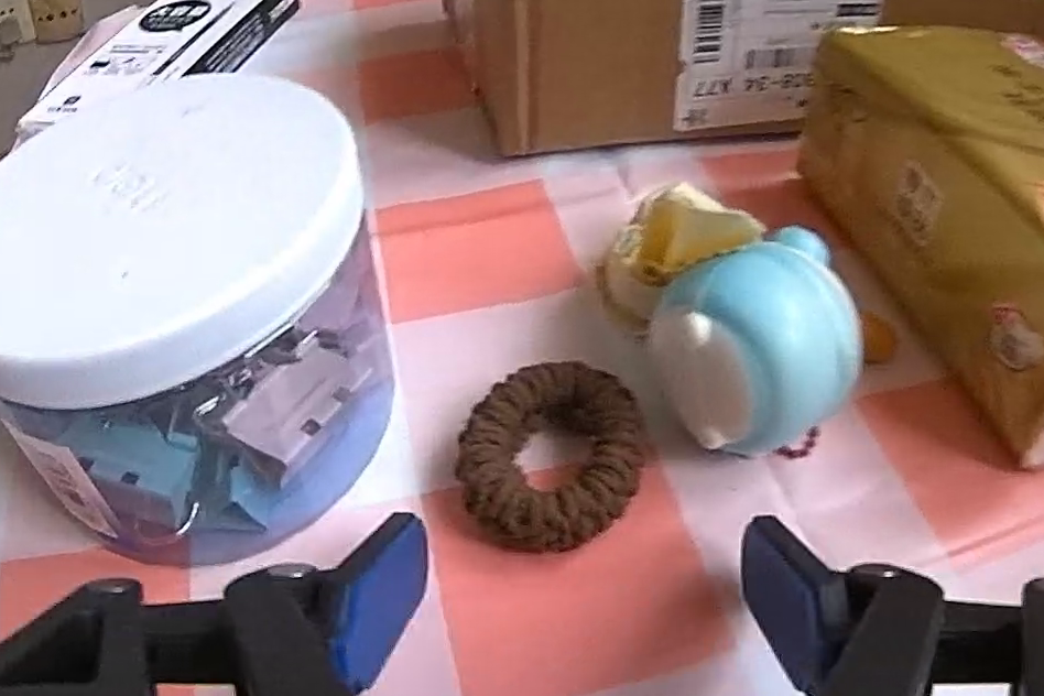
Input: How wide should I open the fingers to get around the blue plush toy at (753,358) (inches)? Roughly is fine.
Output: 2 in
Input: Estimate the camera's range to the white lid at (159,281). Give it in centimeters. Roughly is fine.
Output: 13 cm
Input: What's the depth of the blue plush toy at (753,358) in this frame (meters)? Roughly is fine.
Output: 0.16 m
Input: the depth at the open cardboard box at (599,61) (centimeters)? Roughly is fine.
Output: 25 cm
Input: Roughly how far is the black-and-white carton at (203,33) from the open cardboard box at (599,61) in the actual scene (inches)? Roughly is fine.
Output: 8 in
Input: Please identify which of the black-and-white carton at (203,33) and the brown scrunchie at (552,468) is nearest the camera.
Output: The brown scrunchie
